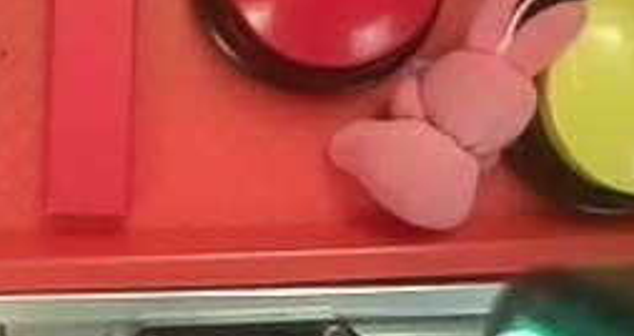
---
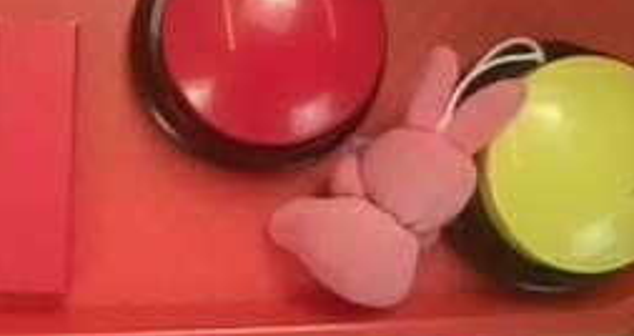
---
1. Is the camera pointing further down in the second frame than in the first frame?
no
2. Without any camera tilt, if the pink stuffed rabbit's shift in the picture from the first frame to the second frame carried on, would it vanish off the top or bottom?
bottom
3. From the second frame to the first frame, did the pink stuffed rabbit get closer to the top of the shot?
yes
